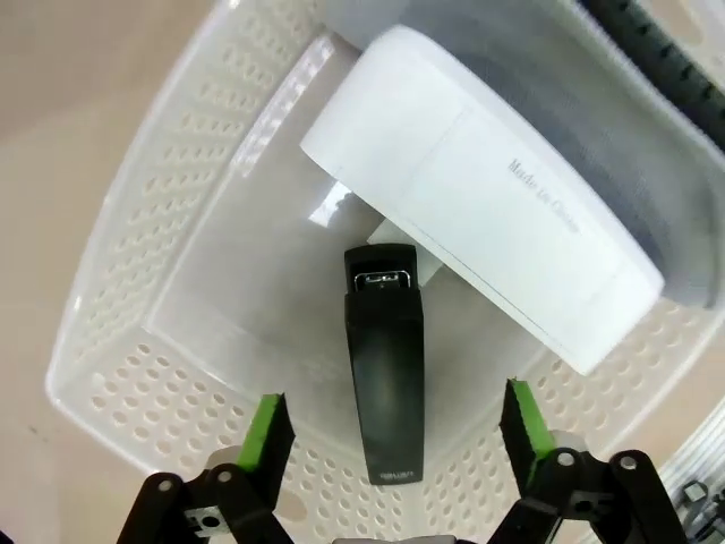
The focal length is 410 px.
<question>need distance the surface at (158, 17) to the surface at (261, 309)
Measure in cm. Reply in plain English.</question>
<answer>distance from the surface at (158, 17) to the surface at (261, 309) is roughly 16.2 cm</answer>
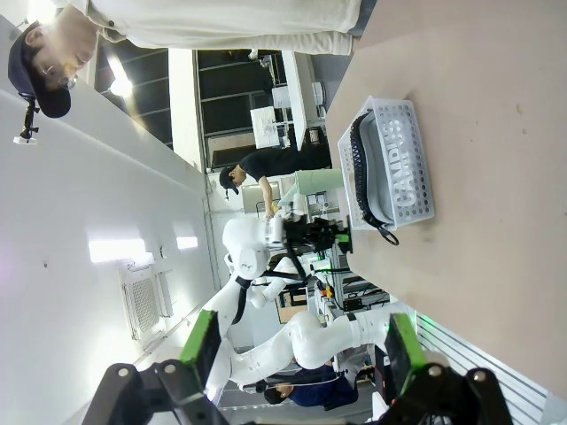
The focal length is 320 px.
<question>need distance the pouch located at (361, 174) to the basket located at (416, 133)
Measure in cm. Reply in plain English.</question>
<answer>distance from the pouch located at (361, 174) to the basket located at (416, 133) is roughly 12.1 cm</answer>
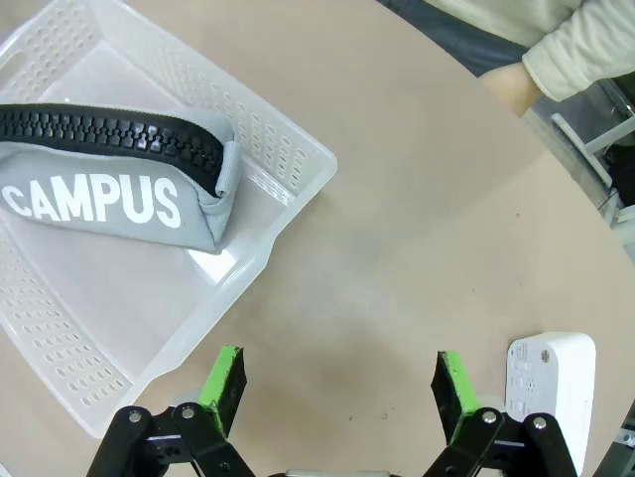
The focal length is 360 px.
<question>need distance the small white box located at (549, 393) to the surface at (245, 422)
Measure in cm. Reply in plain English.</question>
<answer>distance from the small white box located at (549, 393) to the surface at (245, 422) is roughly 22.3 cm</answer>
